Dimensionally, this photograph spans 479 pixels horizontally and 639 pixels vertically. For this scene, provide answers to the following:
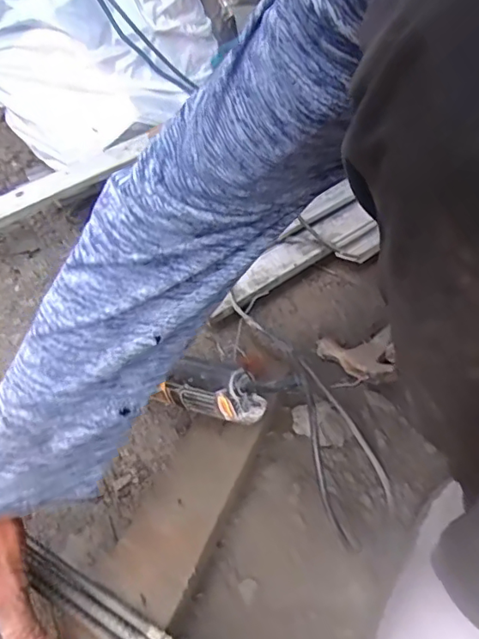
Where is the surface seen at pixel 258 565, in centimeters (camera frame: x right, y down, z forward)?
(1.8, 23.1, 51.7)

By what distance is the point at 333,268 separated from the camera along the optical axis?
84.5cm

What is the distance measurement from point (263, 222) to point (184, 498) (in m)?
0.30

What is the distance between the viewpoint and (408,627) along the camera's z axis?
0.46 metres

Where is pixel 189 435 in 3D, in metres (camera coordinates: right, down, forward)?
(-0.053, 0.121, 0.564)

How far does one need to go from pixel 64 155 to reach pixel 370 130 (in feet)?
2.58

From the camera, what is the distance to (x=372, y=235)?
2.756ft

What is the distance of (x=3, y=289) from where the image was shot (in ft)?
2.66

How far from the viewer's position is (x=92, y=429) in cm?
37.6

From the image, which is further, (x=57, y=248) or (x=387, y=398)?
(x=57, y=248)

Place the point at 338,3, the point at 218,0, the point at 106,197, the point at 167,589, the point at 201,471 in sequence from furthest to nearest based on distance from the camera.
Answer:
the point at 218,0
the point at 201,471
the point at 167,589
the point at 106,197
the point at 338,3

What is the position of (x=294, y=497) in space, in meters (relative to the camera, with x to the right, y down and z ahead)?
(0.055, 0.180, 0.553)

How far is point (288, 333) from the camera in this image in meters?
0.75

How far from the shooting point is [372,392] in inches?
26.27

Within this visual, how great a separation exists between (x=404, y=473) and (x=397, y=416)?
0.248ft

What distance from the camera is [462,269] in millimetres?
151

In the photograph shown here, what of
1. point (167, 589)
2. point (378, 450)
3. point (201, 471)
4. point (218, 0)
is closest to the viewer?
point (167, 589)

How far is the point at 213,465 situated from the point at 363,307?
361 millimetres

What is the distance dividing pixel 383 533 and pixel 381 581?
0.146 ft

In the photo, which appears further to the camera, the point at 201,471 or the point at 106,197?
the point at 201,471

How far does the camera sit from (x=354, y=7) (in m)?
0.20

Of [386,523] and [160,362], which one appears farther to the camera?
[386,523]

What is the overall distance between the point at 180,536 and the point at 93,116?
2.118 feet
